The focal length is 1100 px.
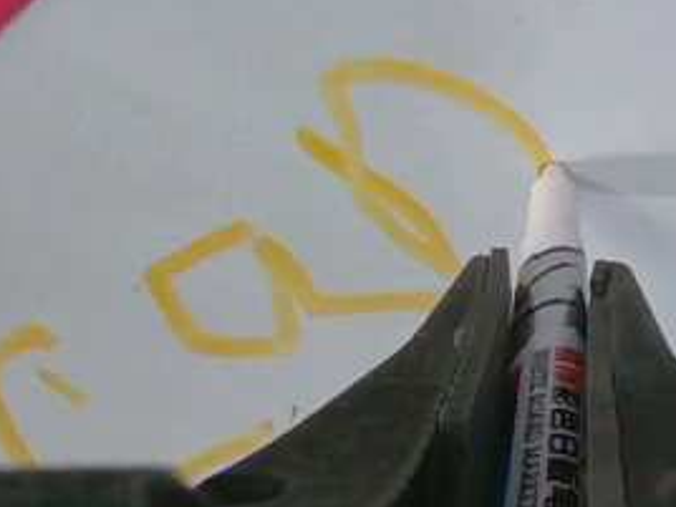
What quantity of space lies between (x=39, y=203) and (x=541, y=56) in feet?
0.272

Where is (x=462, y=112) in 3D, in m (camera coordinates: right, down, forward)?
(0.020, -0.023, 0.176)

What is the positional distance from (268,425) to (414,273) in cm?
4.1

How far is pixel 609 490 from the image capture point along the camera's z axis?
0.075 m

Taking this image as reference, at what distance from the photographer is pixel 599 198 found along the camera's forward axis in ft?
0.603

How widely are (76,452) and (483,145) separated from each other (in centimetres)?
9.4

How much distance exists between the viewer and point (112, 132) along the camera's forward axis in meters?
0.181

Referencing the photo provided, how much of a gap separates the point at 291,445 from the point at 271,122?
97 mm

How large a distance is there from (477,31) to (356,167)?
31 millimetres

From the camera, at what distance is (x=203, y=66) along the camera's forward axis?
0.175m

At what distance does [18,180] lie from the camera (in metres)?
0.186

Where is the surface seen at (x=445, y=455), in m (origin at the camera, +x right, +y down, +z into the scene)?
(0.008, 0.015, 0.085)

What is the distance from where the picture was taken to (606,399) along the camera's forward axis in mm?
93

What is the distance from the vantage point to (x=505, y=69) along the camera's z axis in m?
0.171

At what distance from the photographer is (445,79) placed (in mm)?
173

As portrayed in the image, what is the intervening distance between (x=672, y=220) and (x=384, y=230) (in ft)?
0.164

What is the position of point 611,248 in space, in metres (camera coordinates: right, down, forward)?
(0.048, -0.001, 0.189)

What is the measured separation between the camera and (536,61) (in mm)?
170
